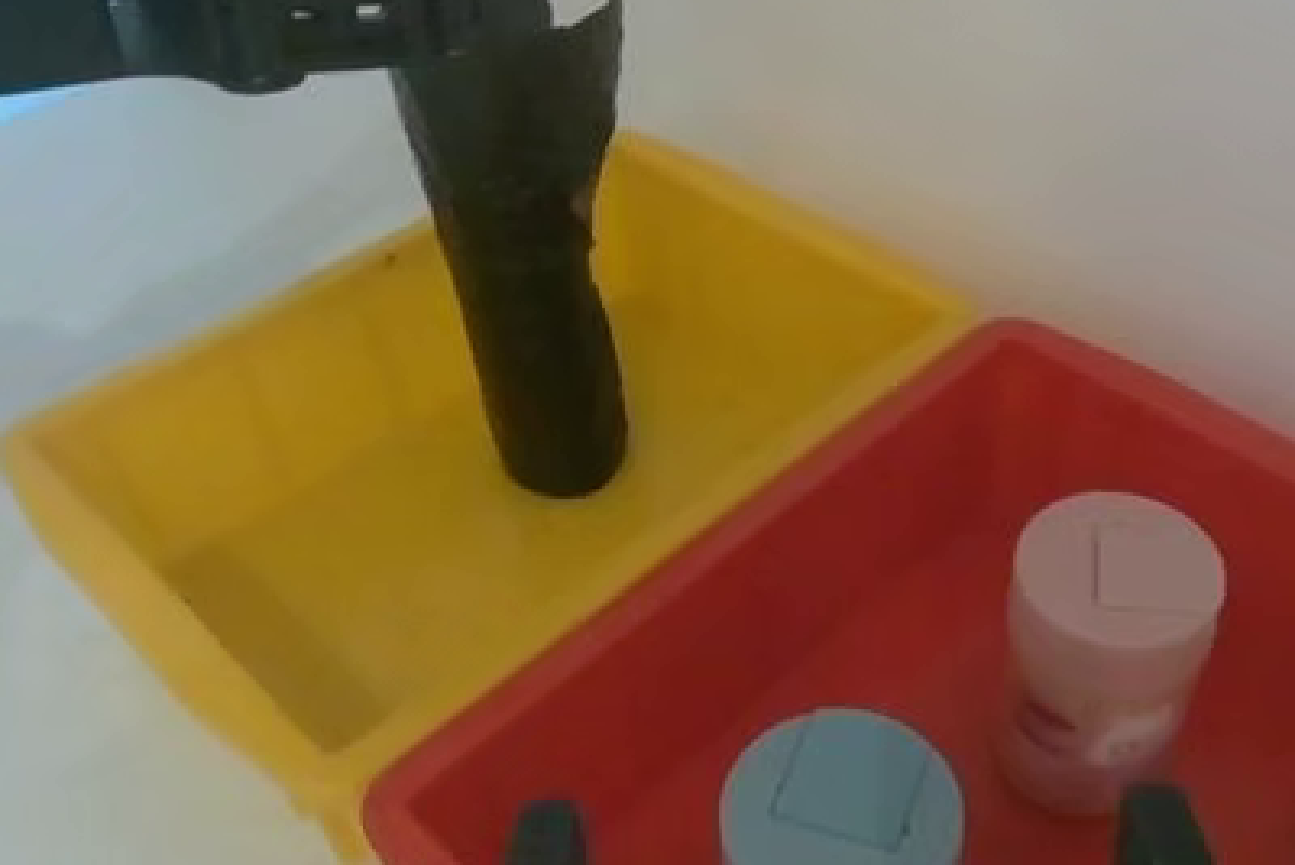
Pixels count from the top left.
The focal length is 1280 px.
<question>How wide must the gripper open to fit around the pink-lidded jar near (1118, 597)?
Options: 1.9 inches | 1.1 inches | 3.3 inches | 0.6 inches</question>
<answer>1.9 inches</answer>
